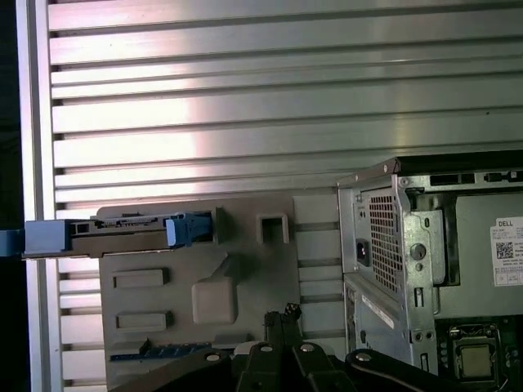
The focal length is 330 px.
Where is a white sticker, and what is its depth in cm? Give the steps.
Location: (507, 232)
Edge pixels: (506, 218), (506, 285)
Apparent size = 285 - 218 = 67 px
Actual size: about 4.2 cm
Distance = focal length * actual size / apparent size = 330 * 4.2 / 67 = 20.7 cm
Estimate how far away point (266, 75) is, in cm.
36.3
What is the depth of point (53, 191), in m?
0.37
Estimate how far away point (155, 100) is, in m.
0.36
